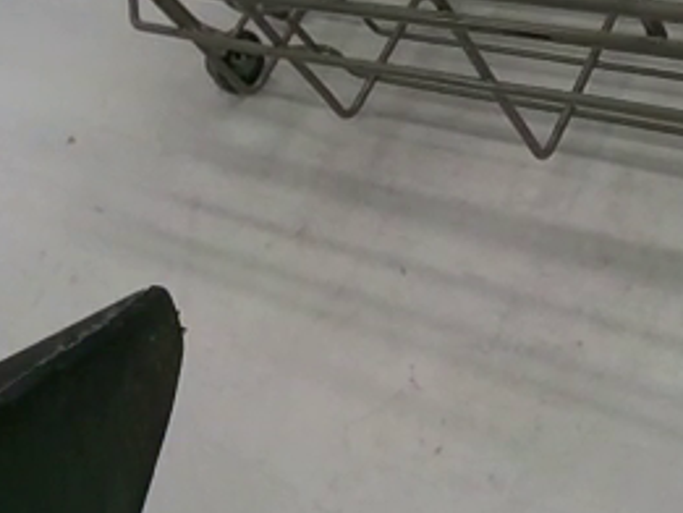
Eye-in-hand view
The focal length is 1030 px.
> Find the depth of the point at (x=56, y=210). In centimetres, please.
62.2 cm
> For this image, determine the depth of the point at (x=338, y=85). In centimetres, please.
55.8 cm
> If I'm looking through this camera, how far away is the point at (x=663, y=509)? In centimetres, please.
36.8 cm
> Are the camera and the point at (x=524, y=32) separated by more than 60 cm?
no
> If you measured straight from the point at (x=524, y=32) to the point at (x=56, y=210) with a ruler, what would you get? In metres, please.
0.371 m
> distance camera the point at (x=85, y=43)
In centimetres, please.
69.2 cm
